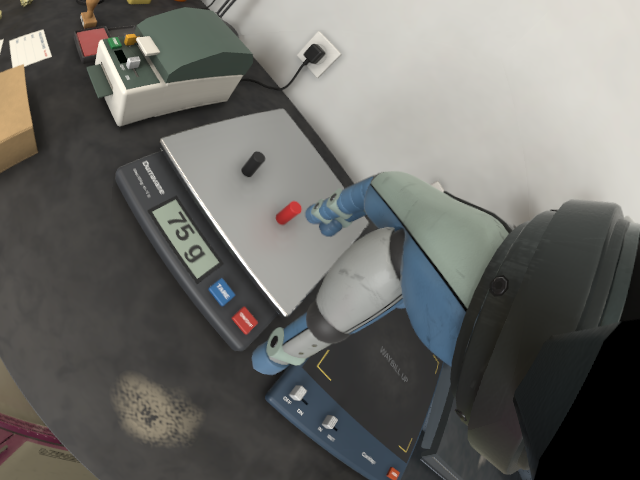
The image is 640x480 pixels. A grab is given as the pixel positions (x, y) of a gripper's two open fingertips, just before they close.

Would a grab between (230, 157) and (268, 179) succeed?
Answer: Yes

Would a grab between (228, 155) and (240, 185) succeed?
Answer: No

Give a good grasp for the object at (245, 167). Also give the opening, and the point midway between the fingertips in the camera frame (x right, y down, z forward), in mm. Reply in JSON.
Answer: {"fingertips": [[237, 160], [261, 176]], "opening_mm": 40, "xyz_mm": [-96, -97, 346]}

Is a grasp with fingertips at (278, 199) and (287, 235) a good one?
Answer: Yes

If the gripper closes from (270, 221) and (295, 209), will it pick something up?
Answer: Yes

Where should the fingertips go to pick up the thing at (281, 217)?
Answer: [[274, 205], [293, 228]]

